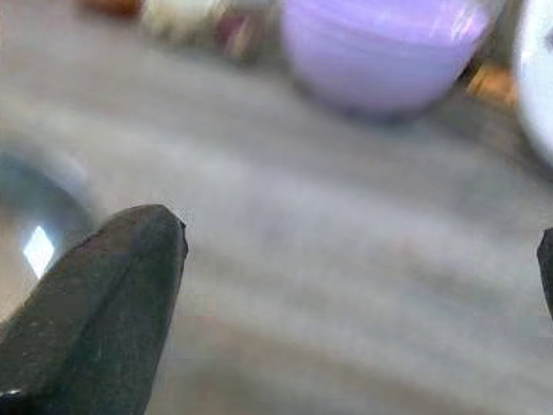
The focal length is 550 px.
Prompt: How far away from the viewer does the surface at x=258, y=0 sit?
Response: About 391 mm.

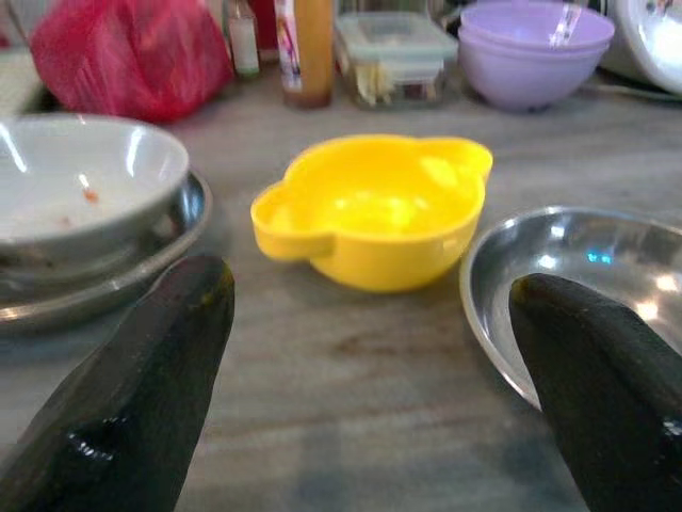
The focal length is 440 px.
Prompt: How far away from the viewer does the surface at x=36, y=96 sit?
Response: About 425 mm.

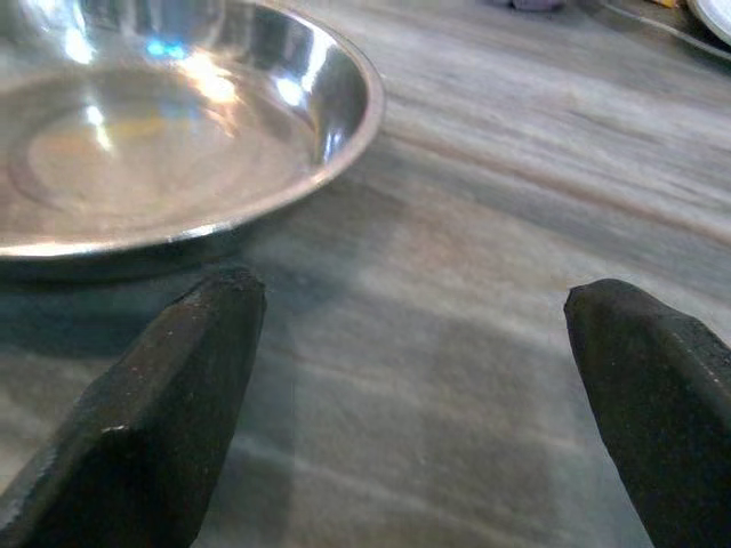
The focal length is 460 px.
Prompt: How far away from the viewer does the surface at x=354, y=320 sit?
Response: About 124 mm.

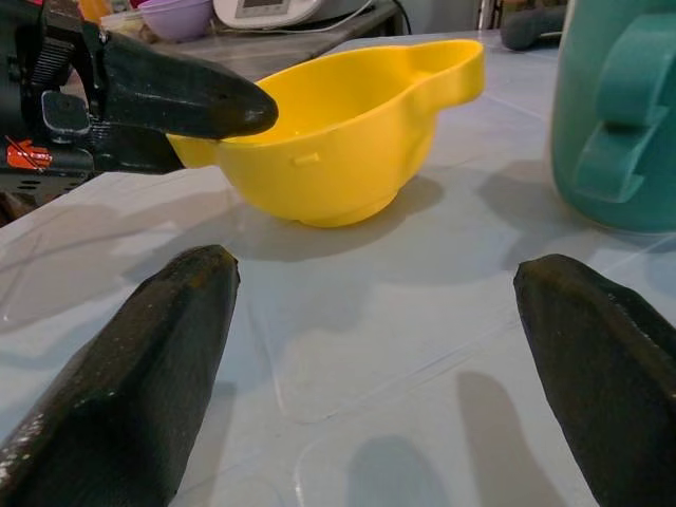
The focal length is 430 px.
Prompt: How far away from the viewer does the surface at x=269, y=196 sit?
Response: About 180 mm.

